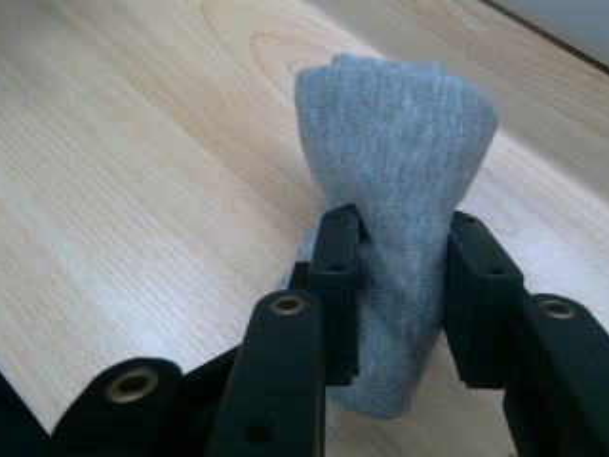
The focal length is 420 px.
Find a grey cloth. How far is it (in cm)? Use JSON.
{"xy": [398, 126], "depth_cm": 7.8}
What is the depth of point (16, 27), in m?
0.17
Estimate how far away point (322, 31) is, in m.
0.16
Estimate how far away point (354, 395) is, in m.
0.09
